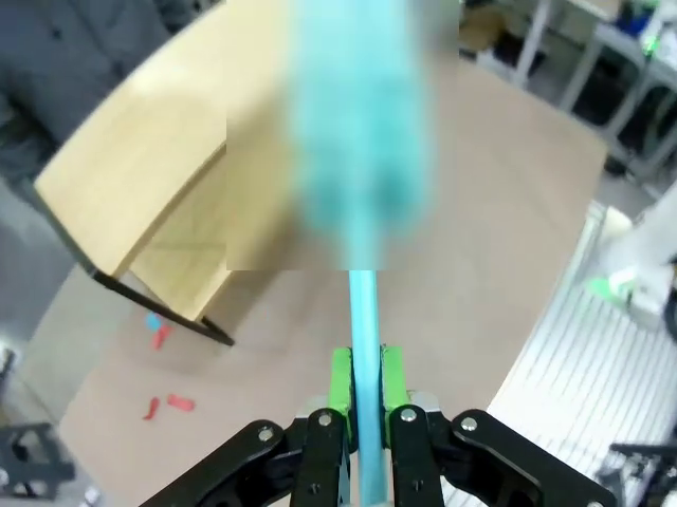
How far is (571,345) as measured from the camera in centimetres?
69.1

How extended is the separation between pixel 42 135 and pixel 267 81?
517 millimetres

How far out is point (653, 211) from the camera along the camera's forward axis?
1.877 ft

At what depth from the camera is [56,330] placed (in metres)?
1.58

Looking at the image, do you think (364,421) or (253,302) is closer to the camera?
(364,421)

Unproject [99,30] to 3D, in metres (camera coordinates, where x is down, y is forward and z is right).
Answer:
(-0.368, 0.444, -0.388)

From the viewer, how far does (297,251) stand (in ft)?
2.15

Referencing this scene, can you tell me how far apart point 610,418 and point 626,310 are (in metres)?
0.24

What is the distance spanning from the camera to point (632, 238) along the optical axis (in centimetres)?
63.2

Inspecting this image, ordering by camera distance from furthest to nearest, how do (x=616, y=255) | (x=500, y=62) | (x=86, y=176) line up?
(x=500, y=62) > (x=616, y=255) > (x=86, y=176)

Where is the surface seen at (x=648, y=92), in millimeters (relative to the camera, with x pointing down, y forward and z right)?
(-1039, 1656, 1889)

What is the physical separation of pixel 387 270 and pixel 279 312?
18.9 centimetres

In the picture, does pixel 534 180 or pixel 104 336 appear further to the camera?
pixel 104 336

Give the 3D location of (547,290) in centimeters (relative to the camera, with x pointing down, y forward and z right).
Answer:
(5.3, 59.6, 35.1)

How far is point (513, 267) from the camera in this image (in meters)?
0.62

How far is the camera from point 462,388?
55.3cm

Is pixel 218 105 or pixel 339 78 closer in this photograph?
pixel 339 78

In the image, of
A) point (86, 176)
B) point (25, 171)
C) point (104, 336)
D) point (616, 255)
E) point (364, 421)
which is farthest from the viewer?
point (104, 336)

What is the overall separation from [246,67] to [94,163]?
0.19 metres

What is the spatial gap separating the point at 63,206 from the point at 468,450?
0.41 meters

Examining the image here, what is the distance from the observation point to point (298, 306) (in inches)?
24.36

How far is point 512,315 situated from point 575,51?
258.0 cm

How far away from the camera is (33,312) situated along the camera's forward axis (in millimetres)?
1612
